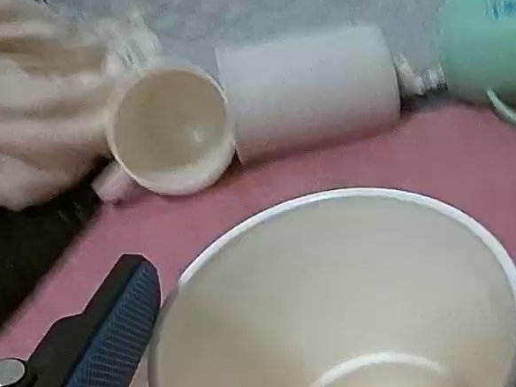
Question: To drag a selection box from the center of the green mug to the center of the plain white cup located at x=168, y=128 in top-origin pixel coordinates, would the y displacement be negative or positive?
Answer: positive

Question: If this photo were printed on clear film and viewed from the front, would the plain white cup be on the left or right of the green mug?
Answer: left

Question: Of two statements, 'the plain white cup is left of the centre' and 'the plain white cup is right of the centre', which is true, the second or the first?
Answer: the first

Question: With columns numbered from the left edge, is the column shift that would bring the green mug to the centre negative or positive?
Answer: negative

